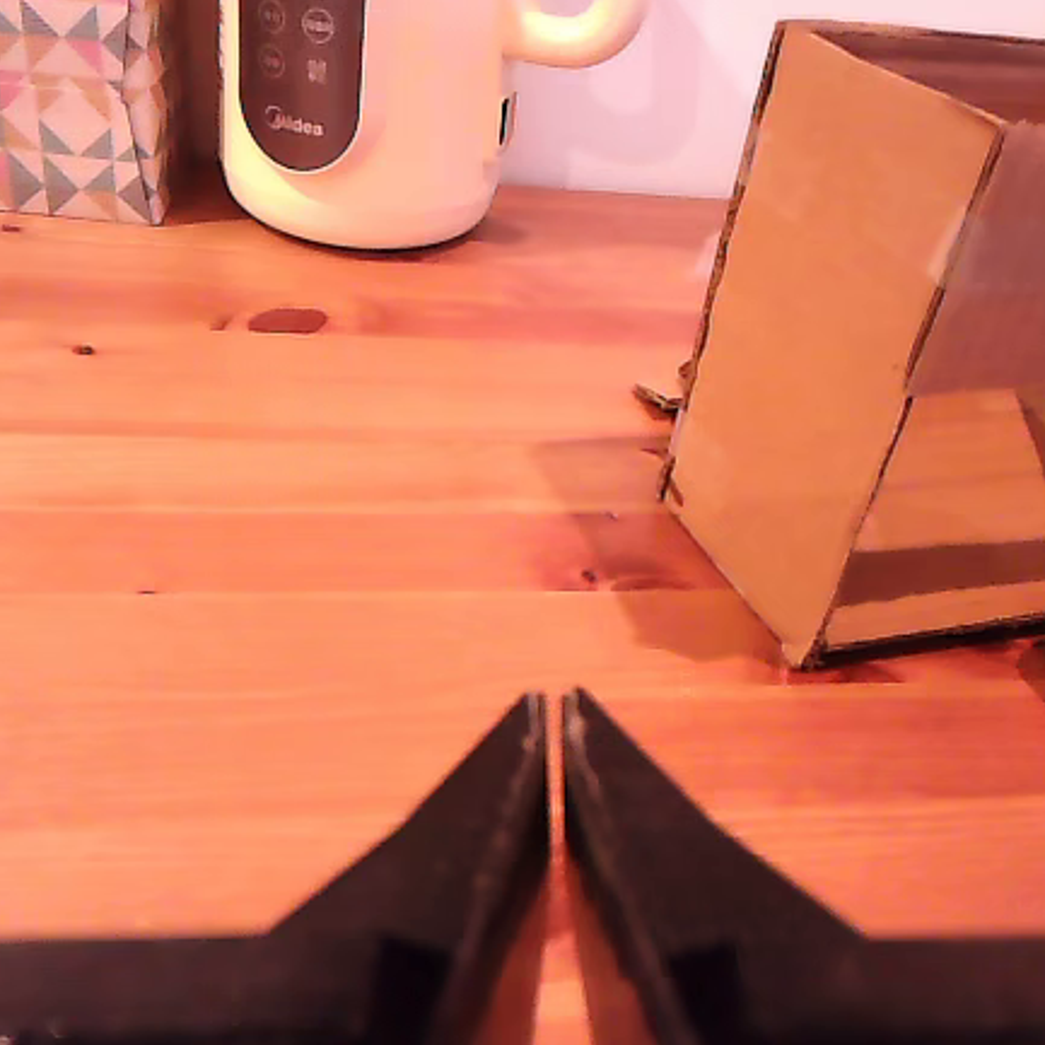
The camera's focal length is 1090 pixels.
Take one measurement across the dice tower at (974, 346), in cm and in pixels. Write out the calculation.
Actual size ~ 18.7 cm
Edge pixels: (951, 634), (1000, 40)
Size in pixels = sqrt((1000 - 951)**2 + (634 - 40)**2) = 596 px
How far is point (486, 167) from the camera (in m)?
0.584
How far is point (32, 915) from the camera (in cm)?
24.2
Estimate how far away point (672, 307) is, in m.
0.554
